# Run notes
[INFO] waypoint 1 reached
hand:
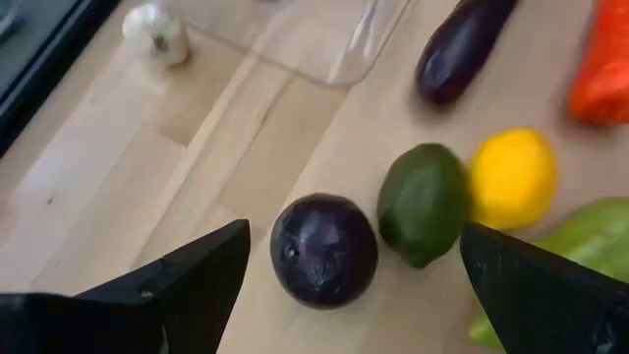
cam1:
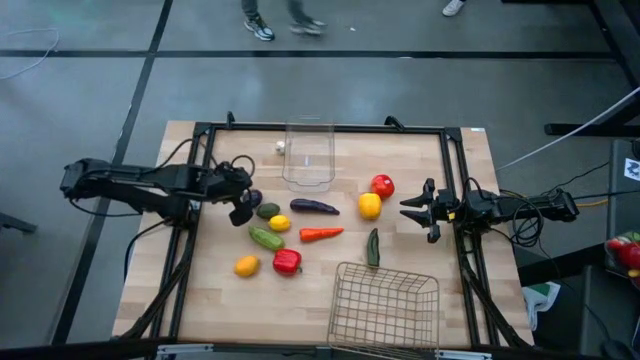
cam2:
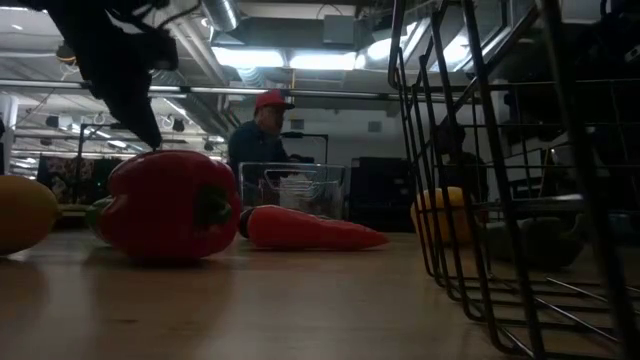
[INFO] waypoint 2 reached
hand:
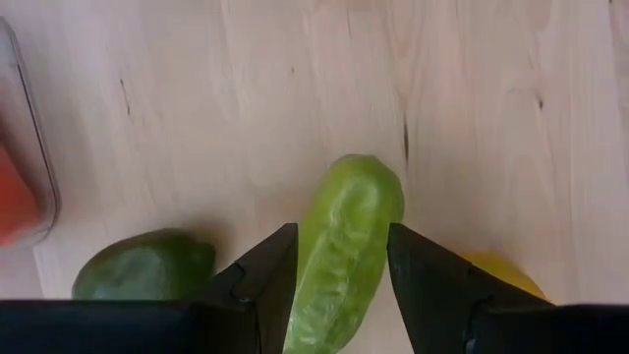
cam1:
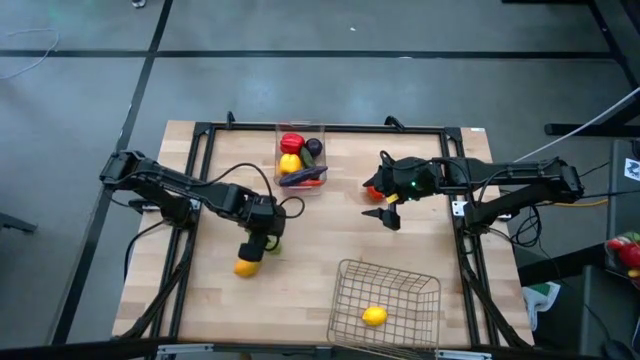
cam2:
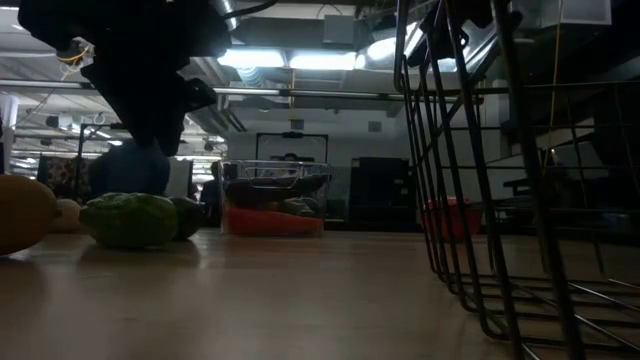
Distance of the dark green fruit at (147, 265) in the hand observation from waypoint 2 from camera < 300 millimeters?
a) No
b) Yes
b
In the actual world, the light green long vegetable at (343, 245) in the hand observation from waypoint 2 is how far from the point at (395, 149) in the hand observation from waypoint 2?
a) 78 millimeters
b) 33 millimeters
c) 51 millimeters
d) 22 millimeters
a
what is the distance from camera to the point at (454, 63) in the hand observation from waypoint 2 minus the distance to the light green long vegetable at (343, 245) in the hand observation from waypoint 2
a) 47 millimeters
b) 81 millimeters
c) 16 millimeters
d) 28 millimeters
a
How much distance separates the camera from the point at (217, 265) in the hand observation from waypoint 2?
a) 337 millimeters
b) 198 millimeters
b
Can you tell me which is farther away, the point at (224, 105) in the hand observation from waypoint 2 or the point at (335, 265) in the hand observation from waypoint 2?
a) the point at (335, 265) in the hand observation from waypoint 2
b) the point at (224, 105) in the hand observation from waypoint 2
b
